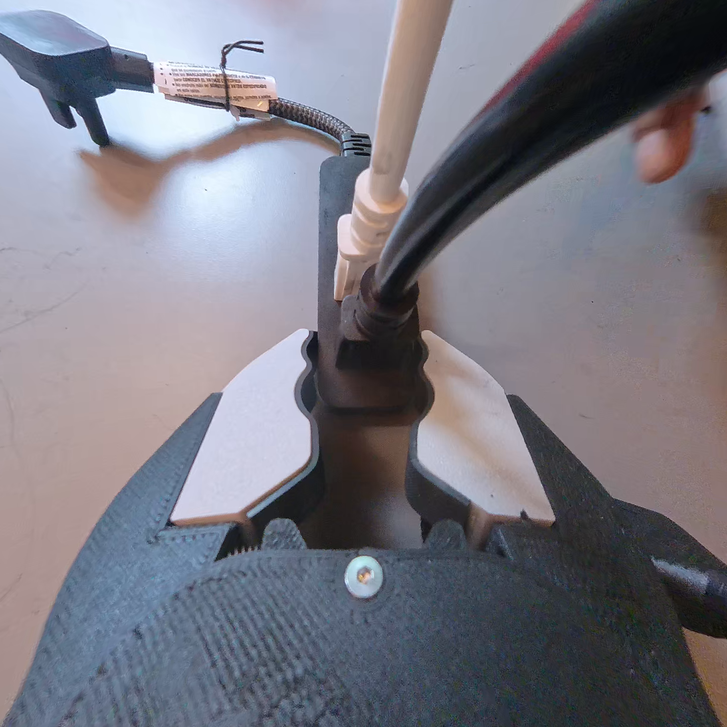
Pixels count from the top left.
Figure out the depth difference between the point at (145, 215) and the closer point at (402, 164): The point at (145, 215) is 0.091 m farther back.
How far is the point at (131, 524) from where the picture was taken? Looks like 0.061 m.
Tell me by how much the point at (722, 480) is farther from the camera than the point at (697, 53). About 0.119 m.
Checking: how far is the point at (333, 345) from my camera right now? 0.124 m from the camera.
